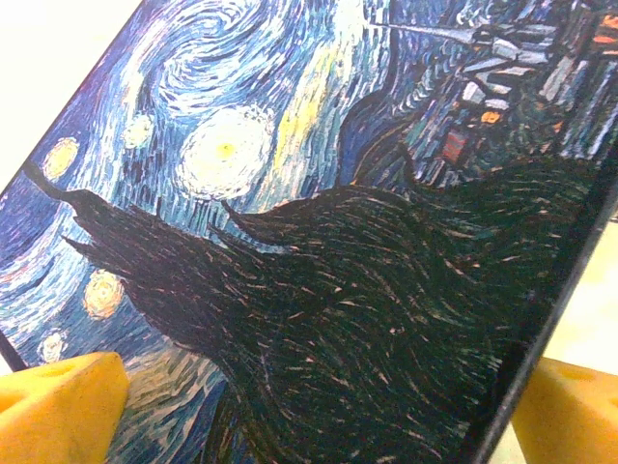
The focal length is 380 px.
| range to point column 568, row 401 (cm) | 9.8 |
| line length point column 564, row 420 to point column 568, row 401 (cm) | 0.5 |
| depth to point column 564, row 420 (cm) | 9.9 |
